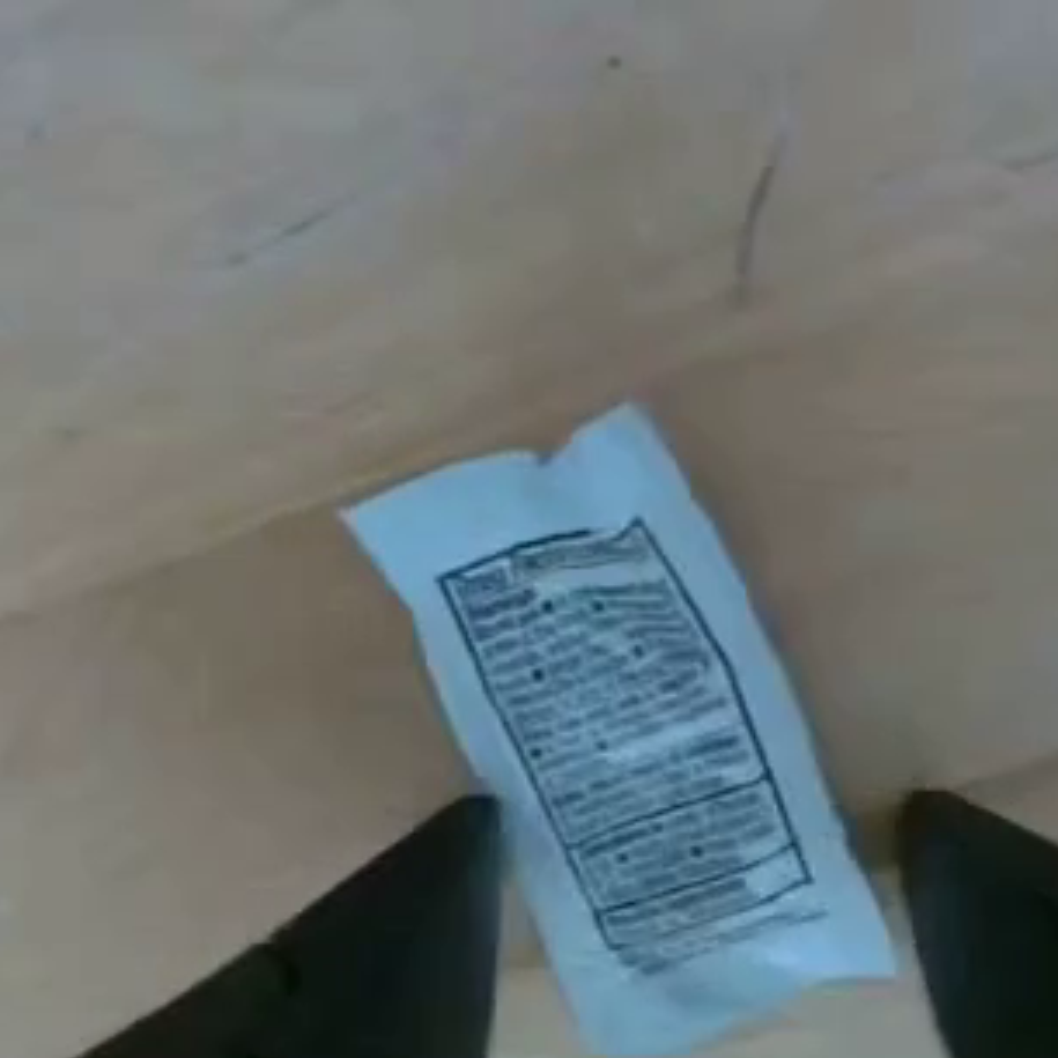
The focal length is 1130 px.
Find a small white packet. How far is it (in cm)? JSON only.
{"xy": [553, 560], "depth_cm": 9.8}
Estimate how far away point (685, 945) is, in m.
0.111
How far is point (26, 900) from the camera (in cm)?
11.0
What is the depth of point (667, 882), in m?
0.108
